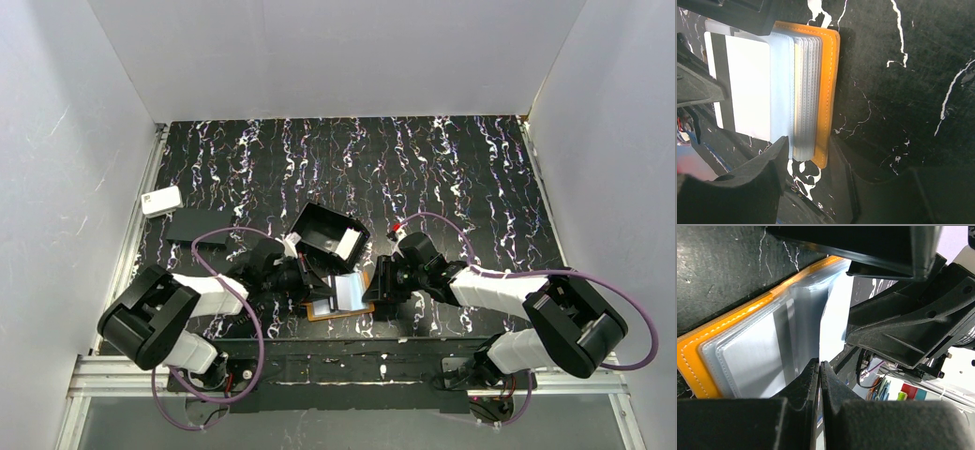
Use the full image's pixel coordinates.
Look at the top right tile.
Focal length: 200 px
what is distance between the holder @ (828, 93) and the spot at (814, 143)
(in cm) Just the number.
4.3
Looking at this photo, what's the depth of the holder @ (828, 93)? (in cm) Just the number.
13.3
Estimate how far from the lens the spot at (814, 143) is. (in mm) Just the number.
154
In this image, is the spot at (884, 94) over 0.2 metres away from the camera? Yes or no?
no
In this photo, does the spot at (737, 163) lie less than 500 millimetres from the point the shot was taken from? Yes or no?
yes
